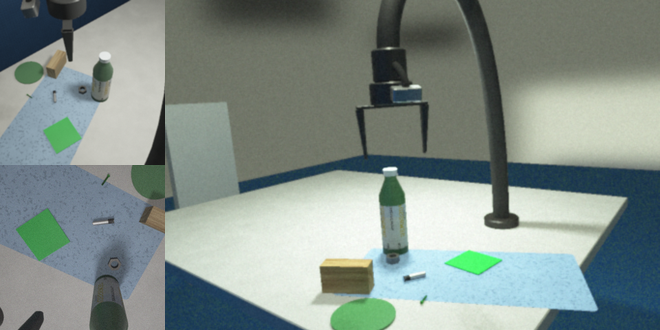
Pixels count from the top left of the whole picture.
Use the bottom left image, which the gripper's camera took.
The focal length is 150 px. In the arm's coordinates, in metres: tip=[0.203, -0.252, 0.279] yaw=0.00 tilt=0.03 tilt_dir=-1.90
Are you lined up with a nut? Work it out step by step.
Nut: pixel (115, 267)
Going straight down, the gripper lands at: (107, 248)
Error right in the image ~ 0.018 m
Error up in the image ~ -0.041 m
Image right, in the arm's axes = (cos(yaw), sin(yaw)) = (cos(0.00), sin(0.00)) = (1.000, 0.000)
Image up, in the arm's axes = (-sin(yaw), cos(yaw)) = (0.000, 1.000)
Move = error right * image right + error up * image up = 0.018 * (1.000, 0.000) + (-0.041) * (0.000, 1.000) = (0.018, -0.041) m
Target = tip + move = (0.203, -0.252) + (0.018, -0.041) = (0.221, -0.293) m
Length of the move = sqrt(0.018**2 + (-0.041)**2) = 0.045 m
Lined up (within 0.02 m)? 0.045 >= 0.02, so no
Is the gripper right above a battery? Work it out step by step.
Battery: pixel (103, 222)
Going straight down, the gripper lands at: (107, 248)
Error right in the image ~ -0.007 m
Error up in the image ~ 0.060 m
Image right, in the arm's axes = (cos(yaw), sin(yaw)) = (cos(0.00), sin(0.00)) = (1.000, 0.000)
Image up, in the arm's axes = (-sin(yaw), cos(yaw)) = (0.000, 1.000)
Move = error right * image right + error up * image up = -0.007 * (1.000, 0.000) + 0.060 * (0.000, 1.000) = (-0.007, 0.060) m
Target = tip + move = (0.203, -0.252) + (-0.007, 0.060) = (0.196, -0.192) m
Length of the move = sqrt((-0.007)**2 + 0.060**2) = 0.060 m
Lined up (within 0.02 m)? 0.060 >= 0.02, so no
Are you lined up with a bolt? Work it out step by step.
Bolt: pixel (105, 179)
Going straight down, the gripper lands at: (107, 248)
Error right in the image ~ 0.000 m
Error up in the image ~ 0.143 m
Image right, in the arm's axes = (cos(yaw), sin(yaw)) = (cos(0.00), sin(0.00)) = (1.000, 0.000)
Image up, in the arm's axes = (-sin(yaw), cos(yaw)) = (0.000, 1.000)
Move = error right * image right + error up * image up = 0.000 * (1.000, 0.000) + 0.143 * (0.000, 1.000) = (0.000, 0.143) m
Target = tip + move = (0.203, -0.252) + (0.000, 0.143) = (0.203, -0.109) m
Length of the move = sqrt(0.000**2 + 0.143**2) = 0.143 m
Lined up (within 0.02 m)? 0.143 >= 0.02, so no
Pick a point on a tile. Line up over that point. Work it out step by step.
Tile: pixel (43, 234)
Going straight down, the gripper lands at: (107, 248)
Error right in the image ~ -0.137 m
Error up in the image ~ 0.035 m
Image right, in the arm's axes = (cos(yaw), sin(yaw)) = (cos(0.00), sin(0.00)) = (1.000, 0.000)
Image up, in the arm's axes = (-sin(yaw), cos(yaw)) = (0.000, 1.000)
Move = error right * image right + error up * image up = -0.137 * (1.000, 0.000) + 0.035 * (0.000, 1.000) = (-0.137, 0.035) m
Target = tip + move = (0.203, -0.252) + (-0.137, 0.035) = (0.066, -0.217) m
Length of the move = sqrt((-0.137)**2 + 0.035**2) = 0.141 m
Lined up before moving (within 0.02 m)? 0.141 >= 0.02, so no
